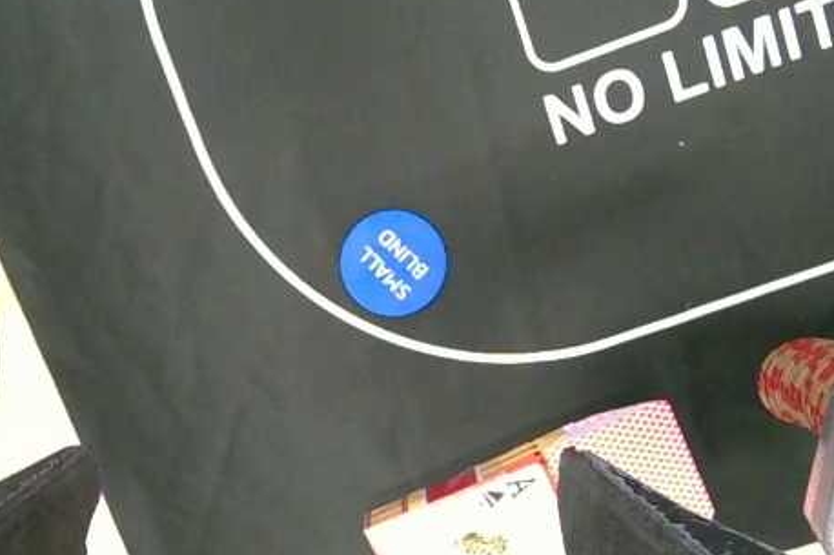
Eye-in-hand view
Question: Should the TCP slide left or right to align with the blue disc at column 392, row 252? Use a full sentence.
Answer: The blue disc at column 392, row 252 lies to the gripper's right.

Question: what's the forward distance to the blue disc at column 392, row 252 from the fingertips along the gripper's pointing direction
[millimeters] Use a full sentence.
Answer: Projected onto the approach axis, the distance from the fingertips to the blue disc at column 392, row 252 comes to 185 mm.

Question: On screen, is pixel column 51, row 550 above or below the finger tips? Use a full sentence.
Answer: In the image, pixel column 51, row 550 is below the finger tips.

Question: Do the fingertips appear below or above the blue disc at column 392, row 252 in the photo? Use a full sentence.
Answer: In the photo, the fingertips are below the blue disc at column 392, row 252.

